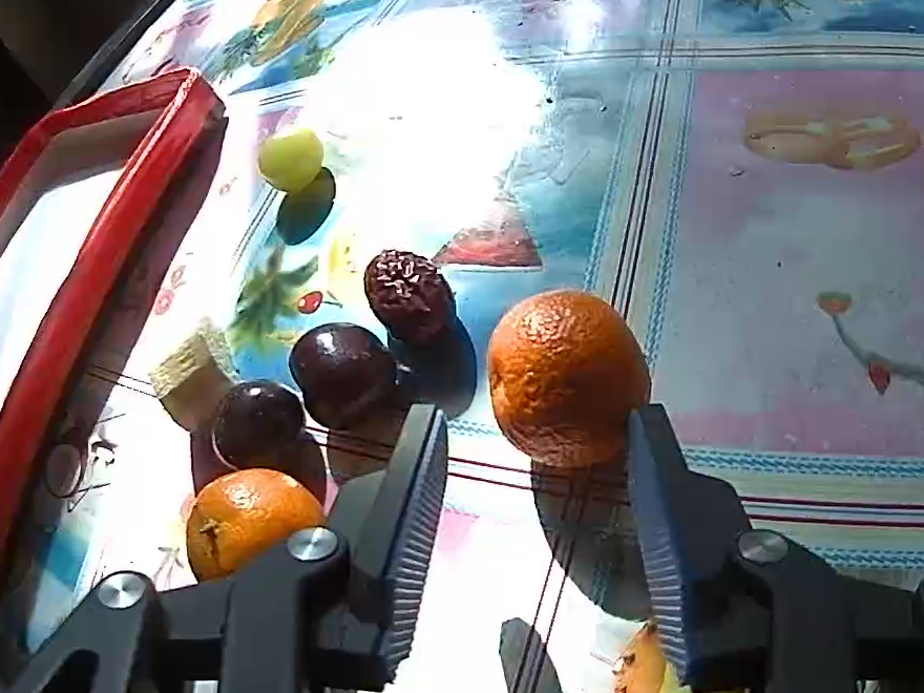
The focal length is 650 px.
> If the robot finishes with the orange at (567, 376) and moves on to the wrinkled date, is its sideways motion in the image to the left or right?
left
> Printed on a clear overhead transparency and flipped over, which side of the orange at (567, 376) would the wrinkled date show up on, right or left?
right
